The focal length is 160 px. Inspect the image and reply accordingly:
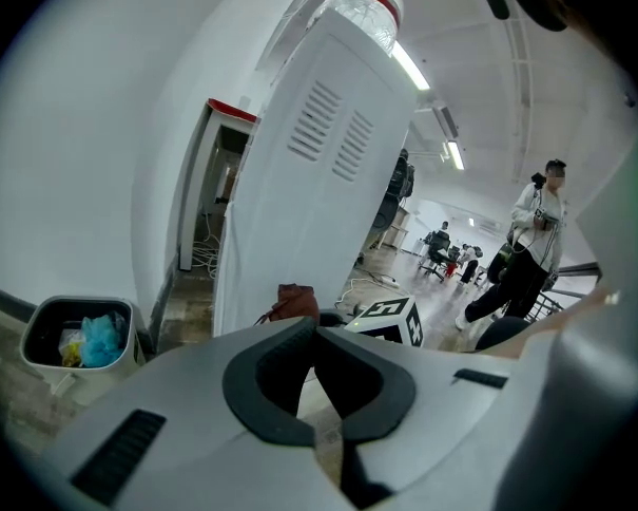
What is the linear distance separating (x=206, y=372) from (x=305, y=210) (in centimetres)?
22.3

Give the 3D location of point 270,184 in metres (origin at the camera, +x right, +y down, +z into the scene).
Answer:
(-0.064, -0.094, 0.193)

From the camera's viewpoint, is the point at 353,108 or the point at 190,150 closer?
the point at 353,108

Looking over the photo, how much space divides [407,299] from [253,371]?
0.182 metres

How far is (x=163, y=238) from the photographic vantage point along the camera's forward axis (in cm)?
37.1

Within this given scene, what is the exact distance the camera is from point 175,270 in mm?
541

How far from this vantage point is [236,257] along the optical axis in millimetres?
212

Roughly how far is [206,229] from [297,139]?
50.31 inches

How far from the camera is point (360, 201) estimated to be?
0.932 feet

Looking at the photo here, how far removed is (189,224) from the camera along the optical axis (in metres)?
0.552

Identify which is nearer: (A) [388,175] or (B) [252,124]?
(A) [388,175]

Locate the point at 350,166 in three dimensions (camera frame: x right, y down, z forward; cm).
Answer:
(5.4, -14.8, 24.2)

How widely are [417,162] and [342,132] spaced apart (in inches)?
210.57

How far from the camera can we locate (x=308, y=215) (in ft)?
0.798

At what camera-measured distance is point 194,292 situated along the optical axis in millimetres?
531

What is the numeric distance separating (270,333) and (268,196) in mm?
174

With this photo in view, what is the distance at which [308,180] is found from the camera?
0.217m

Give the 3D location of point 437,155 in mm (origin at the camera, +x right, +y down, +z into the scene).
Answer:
(3048, -2503, 3136)

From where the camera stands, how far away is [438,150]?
304.5 cm

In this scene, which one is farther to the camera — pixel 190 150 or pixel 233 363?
pixel 190 150

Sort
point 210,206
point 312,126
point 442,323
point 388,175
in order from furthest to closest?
point 210,206, point 442,323, point 388,175, point 312,126

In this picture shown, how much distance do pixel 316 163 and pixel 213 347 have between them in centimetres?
23.9

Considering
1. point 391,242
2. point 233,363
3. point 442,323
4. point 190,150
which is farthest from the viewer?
point 391,242
